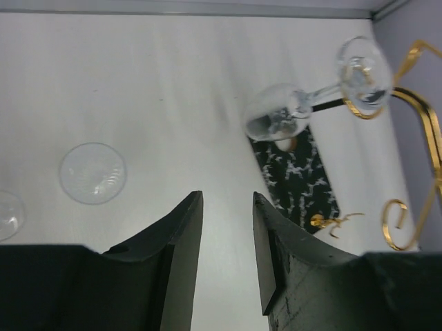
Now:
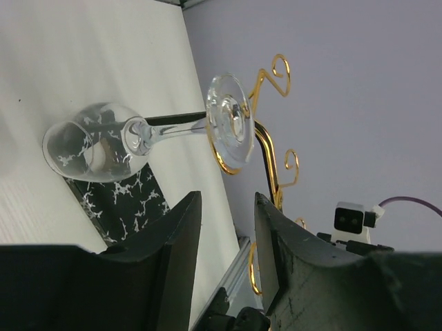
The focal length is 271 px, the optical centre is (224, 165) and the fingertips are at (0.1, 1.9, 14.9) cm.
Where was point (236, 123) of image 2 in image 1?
[369, 77]
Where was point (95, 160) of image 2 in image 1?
[271, 124]
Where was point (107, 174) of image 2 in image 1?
[278, 134]
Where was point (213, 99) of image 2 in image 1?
[340, 59]
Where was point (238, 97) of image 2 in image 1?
[369, 55]
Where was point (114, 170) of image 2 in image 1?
[284, 130]
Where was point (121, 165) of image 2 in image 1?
[289, 126]
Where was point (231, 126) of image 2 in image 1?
[364, 80]
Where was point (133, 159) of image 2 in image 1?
[296, 121]
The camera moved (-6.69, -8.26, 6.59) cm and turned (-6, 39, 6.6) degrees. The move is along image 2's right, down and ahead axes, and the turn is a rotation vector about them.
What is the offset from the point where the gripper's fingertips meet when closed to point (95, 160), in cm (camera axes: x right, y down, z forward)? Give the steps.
In image 1: (271, 124)
Lens distortion: small
Without the rotation = (271, 124) rotated by (6, -39, -6.6) degrees = (63, 92)
Shift in y = 92 - 160 = -68 px
Pixels from centre = 92 - 165 = -73 px
Depth = (focal length · move down - pixels from centre · move ahead) / shift = (271 · (-8.26) - (-73) · 6.59) / (-68) = (-2238.46 - (-481.07)) / (-68) = -1757.39 / (-68) = 25.8 cm
Right of the camera = (x - centre x) · depth / focal length = (95 - 224) · 25.8 / 271 = -12.3 cm
Down from the camera = (y - centre y) · depth / focal length = (160 - 165) · 25.8 / 271 = -0.5 cm
From the fingertips = (right, down, depth) - fingertips = (-12.3, -0.5, 25.8) - (0.1, 1.9, 14.9) = (-12.4, -2.4, 10.9) cm
If I closed now, would that point be between the fingertips? no
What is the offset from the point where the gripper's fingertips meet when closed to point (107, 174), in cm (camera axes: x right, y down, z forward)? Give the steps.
In image 1: (278, 134)
Lens distortion: small
Without the rotation = (278, 134) rotated by (6, -39, -6.6) degrees = (74, 104)
Shift in y = 104 - 174 = -70 px
Pixels from centre = 104 - 165 = -61 px
Depth = (focal length · move down - pixels from centre · move ahead) / shift = (271 · (-8.26) - (-61) · 6.59) / (-70) = (-2238.46 - (-401.99)) / (-70) = -1836.47 / (-70) = 26.2 cm
Right of the camera ≈ -11.5 cm
Down from the camera ≈ 0.8 cm
From the fingertips = (right, down, depth) - fingertips = (-11.5, 0.8, 26.2) - (0.1, 1.9, 14.9) = (-11.6, -1.1, 11.3) cm
If I closed now, would that point be between the fingertips? no
